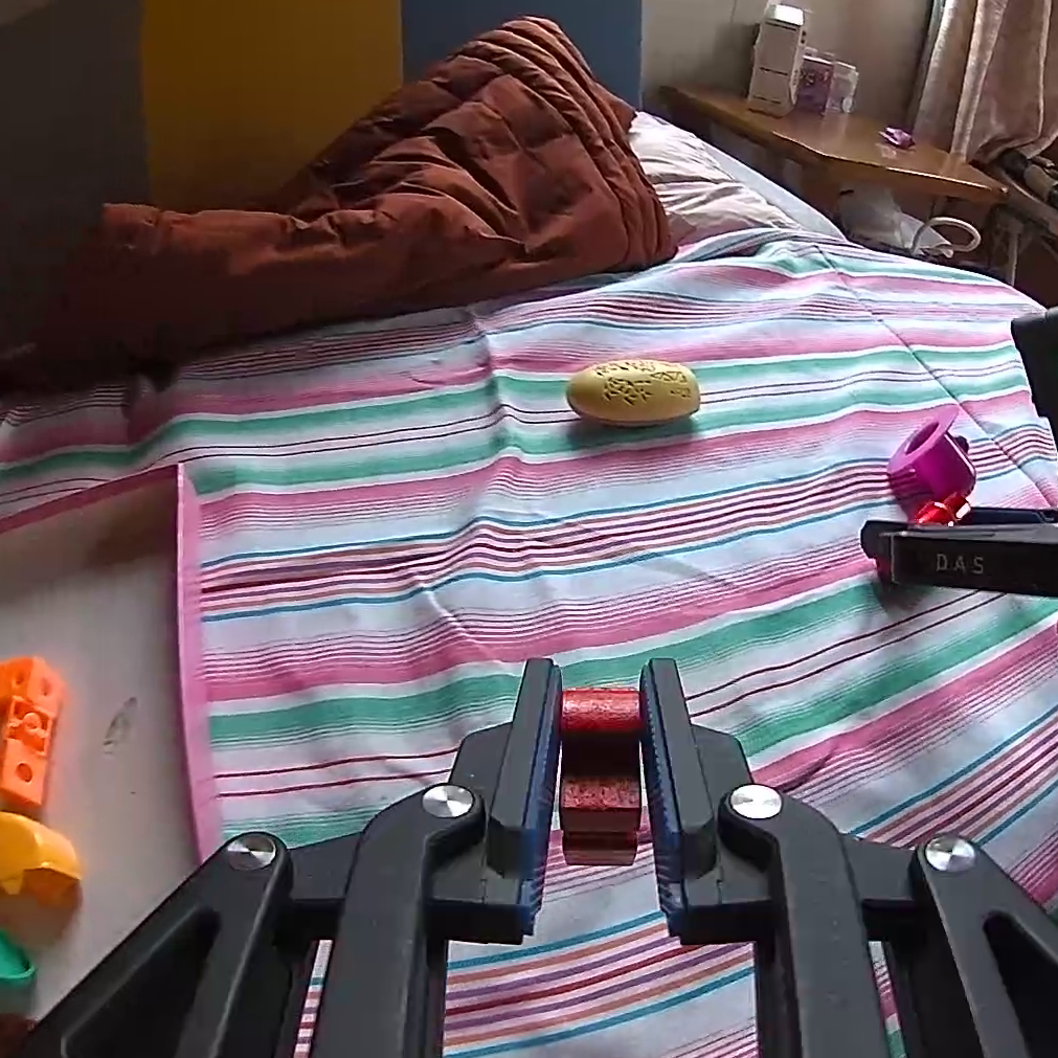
> Pulling the headboard at [192, 79] to centre it in the picture: is the leading edge its left or right side?
right
> For a grab at the centre of this view, which way should the robot correct to get the headboard at [192, 79], left or right?
left
